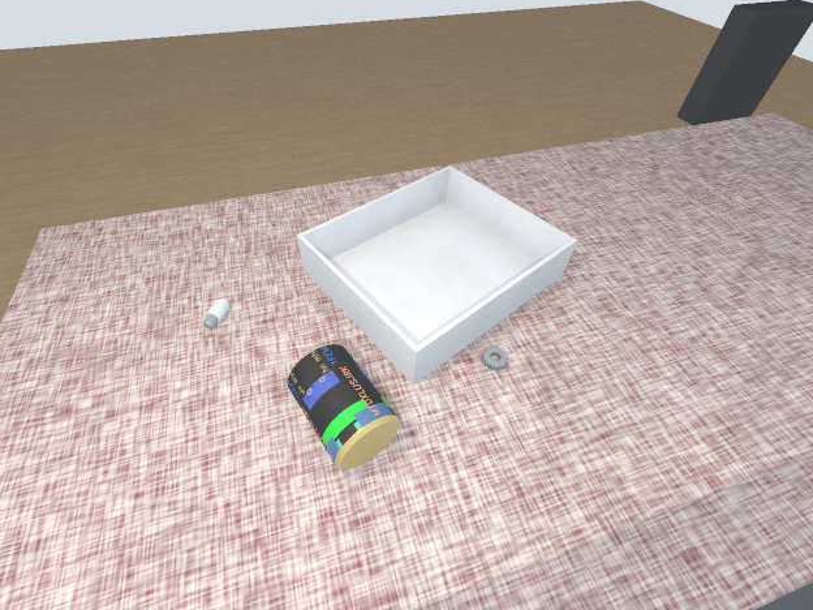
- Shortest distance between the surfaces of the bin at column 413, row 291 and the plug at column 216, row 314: 11.5 cm
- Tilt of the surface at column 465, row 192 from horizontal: 90 degrees
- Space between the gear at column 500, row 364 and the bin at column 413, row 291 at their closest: 2.1 cm
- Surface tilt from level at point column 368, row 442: 90 degrees
